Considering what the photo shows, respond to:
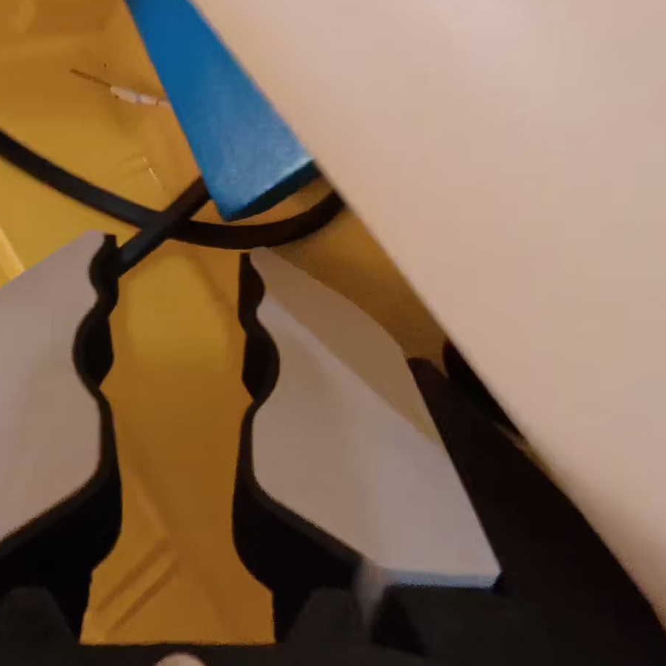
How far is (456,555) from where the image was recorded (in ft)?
0.23

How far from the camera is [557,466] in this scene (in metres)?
0.07

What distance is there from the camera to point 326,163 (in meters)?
0.06

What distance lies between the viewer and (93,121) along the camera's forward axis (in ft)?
0.48

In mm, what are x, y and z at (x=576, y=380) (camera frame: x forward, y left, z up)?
(55, -19, -3)

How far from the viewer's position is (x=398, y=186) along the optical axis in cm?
5.7

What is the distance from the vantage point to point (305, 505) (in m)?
0.07

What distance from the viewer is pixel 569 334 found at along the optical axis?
53 mm

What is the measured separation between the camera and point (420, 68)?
0.05m

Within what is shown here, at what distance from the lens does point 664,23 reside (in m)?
0.04
